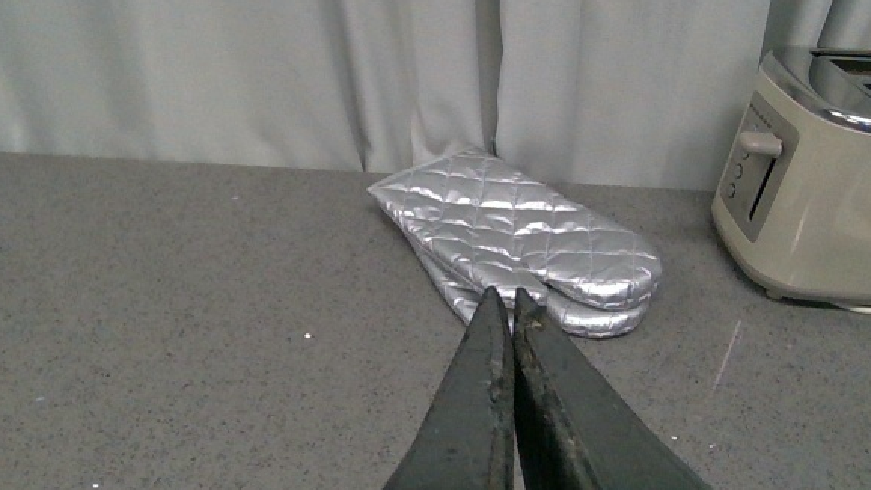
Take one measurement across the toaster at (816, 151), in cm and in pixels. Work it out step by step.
Physical span ≈ 22.0 cm
Edges: (816, 50), (816, 300)
Apparent span = 300 − 50 = 250 px
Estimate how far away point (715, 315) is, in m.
0.51
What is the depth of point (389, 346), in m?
0.47
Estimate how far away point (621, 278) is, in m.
0.48
